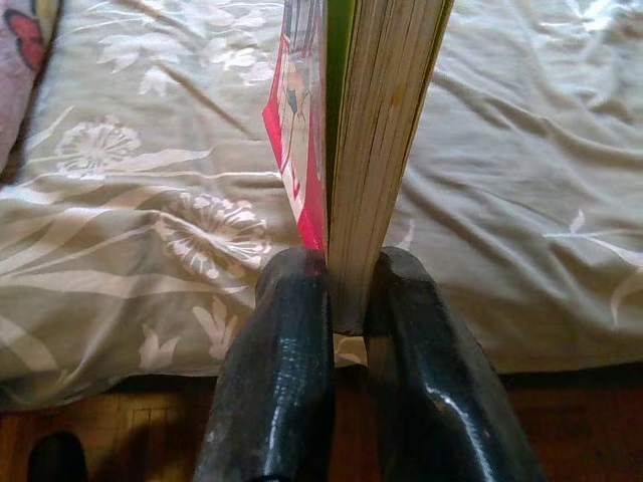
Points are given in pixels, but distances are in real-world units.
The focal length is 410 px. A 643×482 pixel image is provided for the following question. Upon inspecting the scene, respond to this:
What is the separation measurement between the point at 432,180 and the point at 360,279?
247 mm

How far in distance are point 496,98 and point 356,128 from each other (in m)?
0.33

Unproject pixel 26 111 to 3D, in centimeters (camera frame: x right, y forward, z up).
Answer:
(-22.7, 31.1, 9.6)

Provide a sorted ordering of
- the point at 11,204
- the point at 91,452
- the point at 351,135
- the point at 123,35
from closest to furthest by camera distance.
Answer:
the point at 351,135 < the point at 11,204 < the point at 123,35 < the point at 91,452

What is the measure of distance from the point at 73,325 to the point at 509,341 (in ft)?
1.07

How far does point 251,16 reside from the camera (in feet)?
1.18

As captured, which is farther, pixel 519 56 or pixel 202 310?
pixel 519 56

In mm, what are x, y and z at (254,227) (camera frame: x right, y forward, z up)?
(-46, 291, 6)

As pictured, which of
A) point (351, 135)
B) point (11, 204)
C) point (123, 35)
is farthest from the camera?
point (123, 35)

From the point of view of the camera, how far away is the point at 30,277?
27.3cm

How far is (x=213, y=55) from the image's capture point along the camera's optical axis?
1.124 feet

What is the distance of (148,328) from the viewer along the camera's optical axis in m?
0.28

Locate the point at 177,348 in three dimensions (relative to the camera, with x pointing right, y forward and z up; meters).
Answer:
(-0.103, 0.293, -0.083)

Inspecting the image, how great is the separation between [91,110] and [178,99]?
67 millimetres

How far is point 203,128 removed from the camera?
31.7cm

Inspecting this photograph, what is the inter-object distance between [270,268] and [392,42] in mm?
48

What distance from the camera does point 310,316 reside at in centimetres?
6.6

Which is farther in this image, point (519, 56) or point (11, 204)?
point (519, 56)

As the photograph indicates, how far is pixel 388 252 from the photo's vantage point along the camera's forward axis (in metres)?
0.09

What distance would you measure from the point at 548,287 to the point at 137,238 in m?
0.30

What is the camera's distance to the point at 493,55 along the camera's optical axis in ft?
1.18

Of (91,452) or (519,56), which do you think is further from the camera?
(91,452)

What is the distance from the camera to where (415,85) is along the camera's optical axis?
0.07 meters
